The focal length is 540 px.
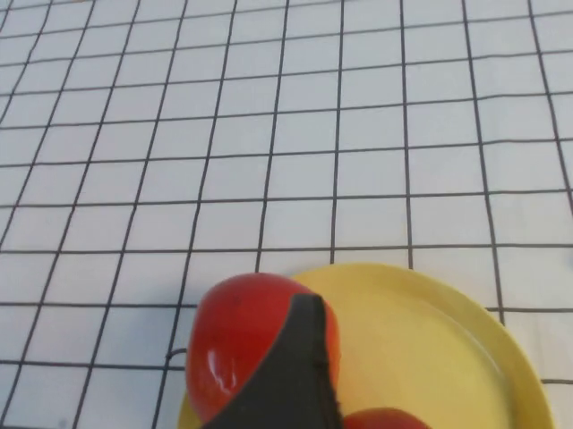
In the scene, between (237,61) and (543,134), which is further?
(237,61)

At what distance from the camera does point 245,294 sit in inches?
9.99

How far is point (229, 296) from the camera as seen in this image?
0.834ft

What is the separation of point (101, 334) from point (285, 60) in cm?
25.6

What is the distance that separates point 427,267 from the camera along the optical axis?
1.078 ft

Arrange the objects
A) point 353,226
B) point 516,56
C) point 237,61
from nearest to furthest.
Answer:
1. point 353,226
2. point 516,56
3. point 237,61

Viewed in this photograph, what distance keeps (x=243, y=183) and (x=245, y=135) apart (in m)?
0.04

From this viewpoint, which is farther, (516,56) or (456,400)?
(516,56)

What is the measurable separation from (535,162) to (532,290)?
9.1 centimetres

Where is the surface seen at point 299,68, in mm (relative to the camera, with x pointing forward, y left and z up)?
(437, -13, 127)

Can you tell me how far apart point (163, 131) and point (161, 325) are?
0.16 meters

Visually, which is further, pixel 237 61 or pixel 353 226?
pixel 237 61

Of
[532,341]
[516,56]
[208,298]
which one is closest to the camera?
[208,298]

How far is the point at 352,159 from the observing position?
1.248ft

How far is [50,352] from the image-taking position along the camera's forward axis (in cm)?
34.4

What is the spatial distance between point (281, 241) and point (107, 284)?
119 mm

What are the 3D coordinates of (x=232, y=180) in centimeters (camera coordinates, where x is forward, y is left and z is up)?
(39.0, 3.7, 3.4)

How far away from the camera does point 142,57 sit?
48.0 centimetres

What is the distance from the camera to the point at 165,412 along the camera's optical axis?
0.31 m

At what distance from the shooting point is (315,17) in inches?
18.32

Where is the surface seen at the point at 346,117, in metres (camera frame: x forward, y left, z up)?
(0.401, -0.047, 0.081)

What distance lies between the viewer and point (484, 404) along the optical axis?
0.28 metres

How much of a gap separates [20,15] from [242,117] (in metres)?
0.29
